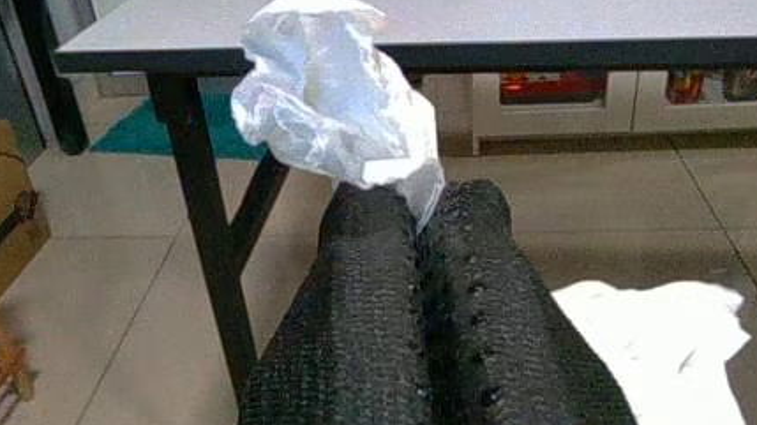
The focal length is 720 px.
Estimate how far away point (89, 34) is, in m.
0.571
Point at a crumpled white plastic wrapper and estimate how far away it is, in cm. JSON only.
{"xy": [332, 97], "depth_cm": 9.5}
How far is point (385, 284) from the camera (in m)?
0.069
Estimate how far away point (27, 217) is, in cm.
142.0
